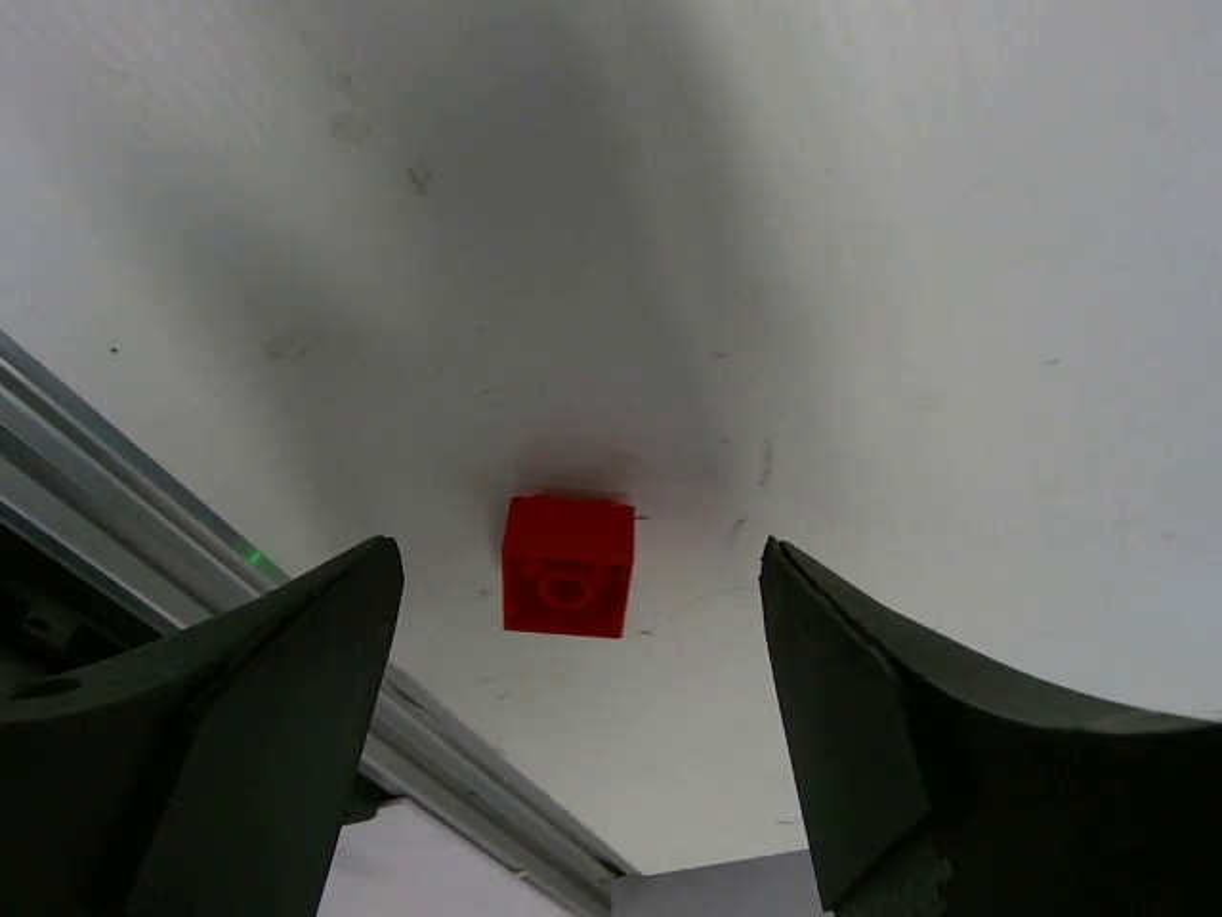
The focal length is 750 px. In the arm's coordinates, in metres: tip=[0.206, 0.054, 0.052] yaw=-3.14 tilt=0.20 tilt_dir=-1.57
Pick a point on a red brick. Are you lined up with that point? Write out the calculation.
Red brick: at (568, 566)
Where the gripper would land: (586, 429)
Offset right in the image ≈ -0.004 m
Offset up in the image ≈ -0.028 m
Image right, in the arm's axes = (cos(yaw), sin(yaw)) = (cos(-3.14), sin(-3.14)) = (-1.000, -0.002)
Image up, in the arm's axes = (-sin(yaw), cos(yaw)) = (0.002, -1.000)
Move = offset right · image right + offset up · image up = -0.004 · (-1.000, -0.002) + (-0.028) · (0.002, -1.000) = (0.004, 0.028) m
Goal = tip + move = (0.206, 0.054) + (0.004, 0.028) = (0.210, 0.082) m
Length of the move = √(0.004² + 0.028²) = 0.028 m
Lined up (within 0.02 m)? 0.028 ≥ 0.02, so no
